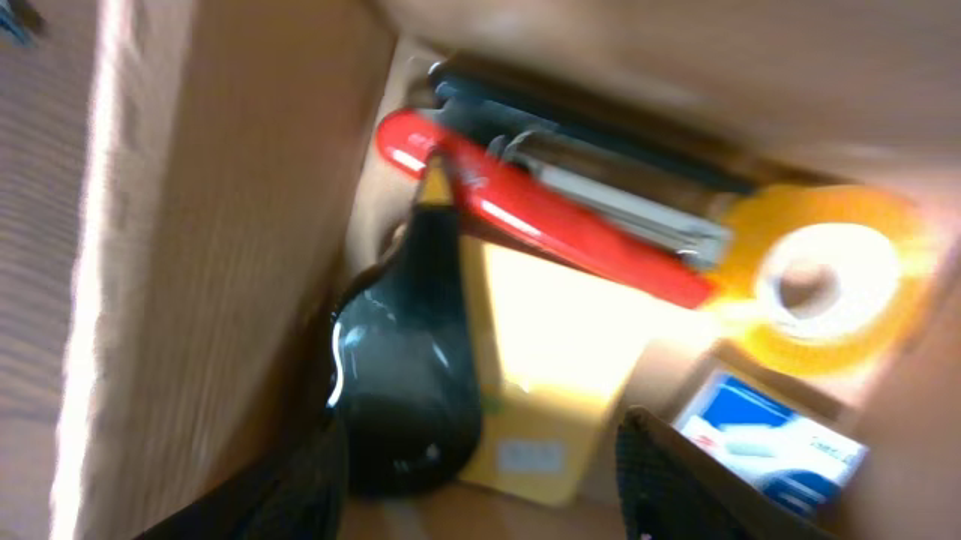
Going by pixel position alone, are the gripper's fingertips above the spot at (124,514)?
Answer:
Yes.
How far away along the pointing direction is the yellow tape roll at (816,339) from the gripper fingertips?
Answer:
Roughly 5.0 cm ahead of the tips.
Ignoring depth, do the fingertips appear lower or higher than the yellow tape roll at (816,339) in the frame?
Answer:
The fingertips are lower in the frame.
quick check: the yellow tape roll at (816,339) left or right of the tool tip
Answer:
Easy: right.
